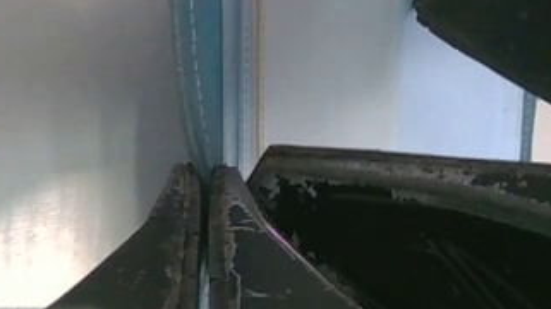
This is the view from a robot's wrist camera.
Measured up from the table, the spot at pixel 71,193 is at 0.0 cm.
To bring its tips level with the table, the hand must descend 2.1 cm.
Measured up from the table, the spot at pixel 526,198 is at 8.5 cm.
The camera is 13.3 cm above the table.
